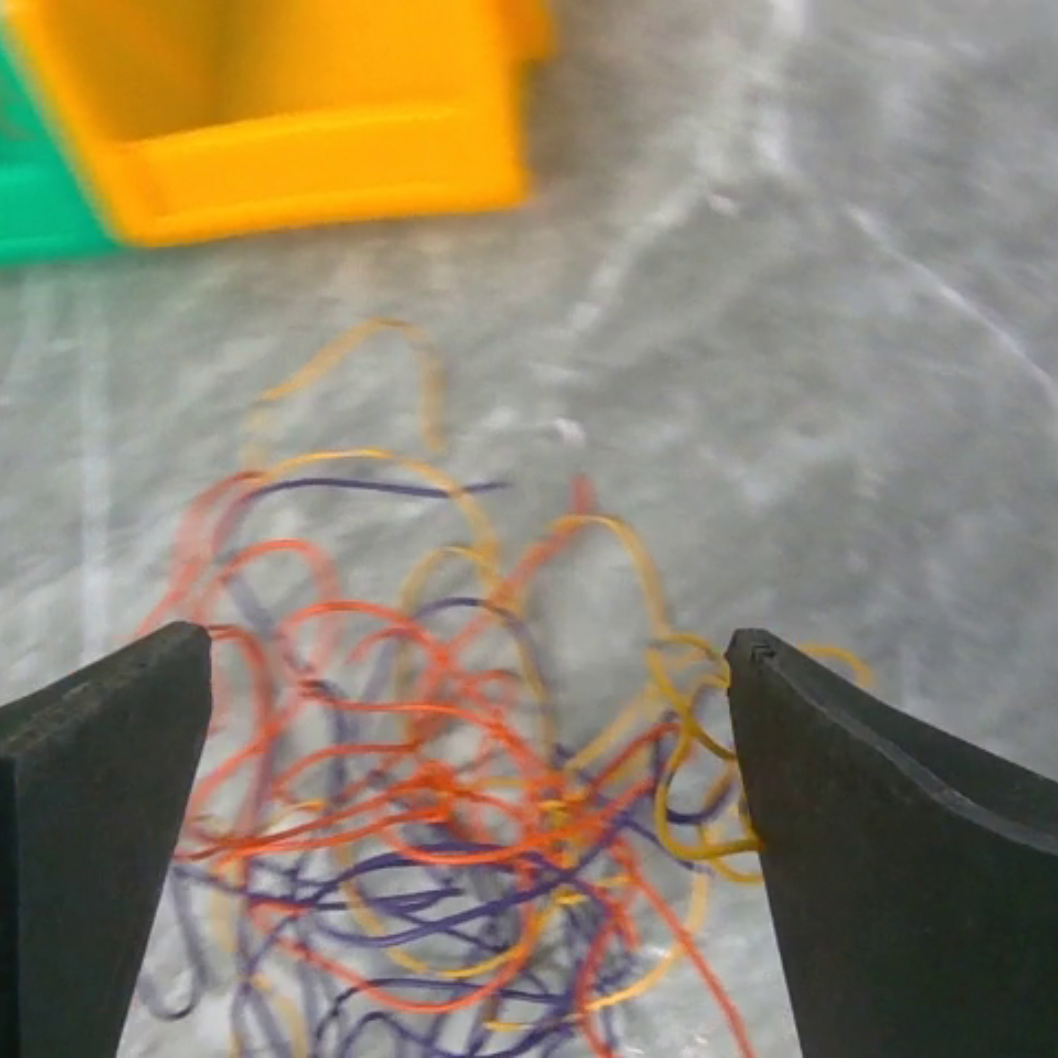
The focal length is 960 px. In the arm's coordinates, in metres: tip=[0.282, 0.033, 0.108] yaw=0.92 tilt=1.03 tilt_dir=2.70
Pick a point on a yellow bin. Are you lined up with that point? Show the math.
Yellow bin: pixel (212, 76)
Spot straight below the gripper: (611, 644)
Gap right in the image: about -0.121 m
Gap up in the image: about 0.177 m
Image right, in the arm's axes = (cos(yaw), sin(yaw)) = (cos(0.92), sin(0.92)) = (0.606, 0.796)
Image up, in the arm's axes = (-sin(yaw), cos(yaw)) = (-0.796, 0.606)
Move = gap right * image right + gap up * image up = -0.121 * (0.606, 0.796) + 0.177 * (-0.796, 0.606) = (-0.214, 0.011) m
New position = tip + move = (0.282, 0.033) + (-0.214, 0.011) = (0.068, 0.044) m
Length of the move = sqrt((-0.214)^2 + 0.011^2) = 0.214 m
Lined up (within 0.02 m)? 0.214 >= 0.02, so no
